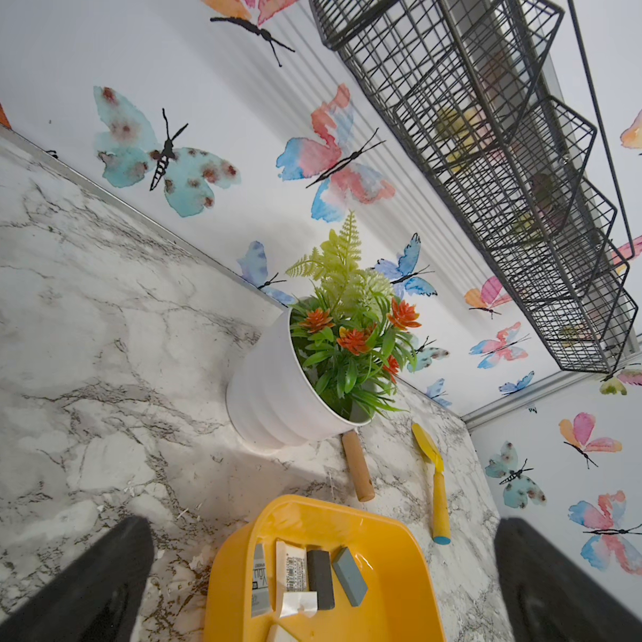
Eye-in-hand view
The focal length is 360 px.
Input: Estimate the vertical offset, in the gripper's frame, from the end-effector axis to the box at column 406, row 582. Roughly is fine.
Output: 30 centimetres down.
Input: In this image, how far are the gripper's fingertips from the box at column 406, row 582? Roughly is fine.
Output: Roughly 35 centimetres.
